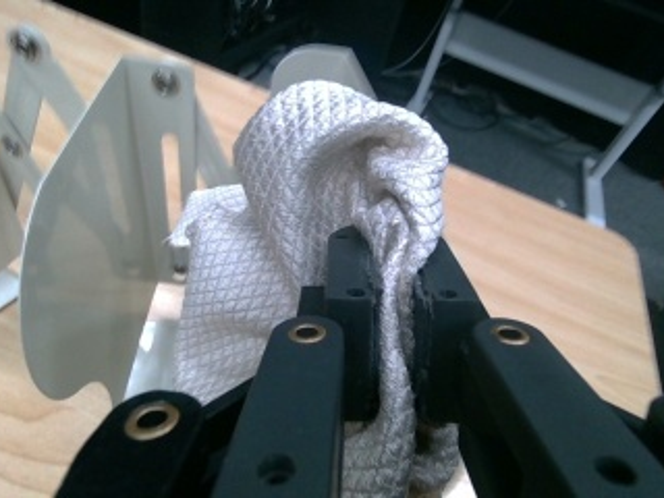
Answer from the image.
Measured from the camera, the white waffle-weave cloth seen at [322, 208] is 4.3 inches away.
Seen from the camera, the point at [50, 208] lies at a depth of 5.3 inches.
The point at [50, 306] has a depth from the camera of 5.5 inches.
